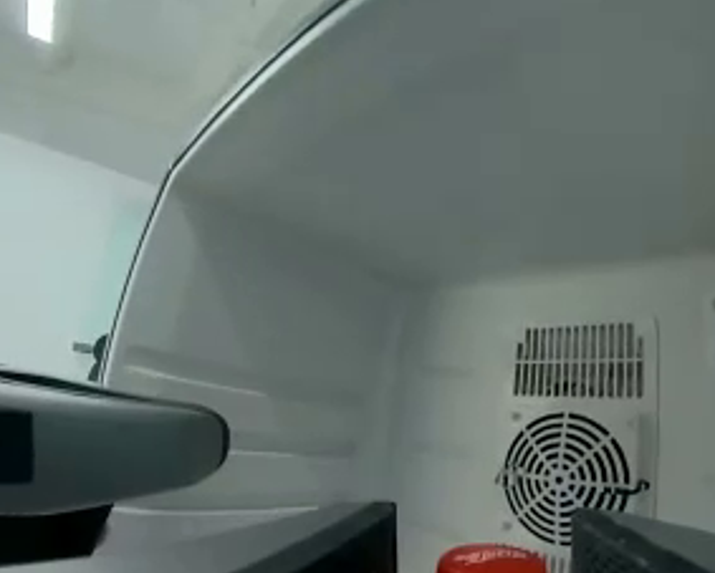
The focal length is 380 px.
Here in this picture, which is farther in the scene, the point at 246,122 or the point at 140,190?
the point at 140,190

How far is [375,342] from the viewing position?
325 millimetres

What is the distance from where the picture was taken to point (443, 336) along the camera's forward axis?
296 mm

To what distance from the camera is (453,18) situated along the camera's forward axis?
0.333ft

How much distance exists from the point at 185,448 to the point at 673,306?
242 millimetres

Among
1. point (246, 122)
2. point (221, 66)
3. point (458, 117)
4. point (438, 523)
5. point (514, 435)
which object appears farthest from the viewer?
point (221, 66)

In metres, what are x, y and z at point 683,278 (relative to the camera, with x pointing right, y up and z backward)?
(0.183, 0.008, -0.166)

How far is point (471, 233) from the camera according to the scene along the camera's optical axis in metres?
0.219

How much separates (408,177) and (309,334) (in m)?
0.150

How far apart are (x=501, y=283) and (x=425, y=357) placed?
0.286ft

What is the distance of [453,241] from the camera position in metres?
0.234

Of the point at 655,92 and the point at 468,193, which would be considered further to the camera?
the point at 468,193

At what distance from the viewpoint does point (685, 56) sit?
77mm

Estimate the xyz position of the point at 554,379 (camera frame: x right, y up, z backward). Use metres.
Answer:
(0.122, -0.059, -0.213)

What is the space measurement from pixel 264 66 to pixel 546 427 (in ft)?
0.794

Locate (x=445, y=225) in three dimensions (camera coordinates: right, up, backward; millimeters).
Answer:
(50, 36, -218)

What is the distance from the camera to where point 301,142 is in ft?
0.592

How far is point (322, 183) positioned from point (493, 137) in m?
0.097

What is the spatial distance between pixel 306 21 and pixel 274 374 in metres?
0.214

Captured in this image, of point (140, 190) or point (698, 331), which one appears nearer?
point (698, 331)

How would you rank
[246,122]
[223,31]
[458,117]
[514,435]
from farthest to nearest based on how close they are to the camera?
1. [223,31]
2. [514,435]
3. [246,122]
4. [458,117]

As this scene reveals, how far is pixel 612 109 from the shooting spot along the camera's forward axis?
10.7 centimetres

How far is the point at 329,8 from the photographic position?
0.124m
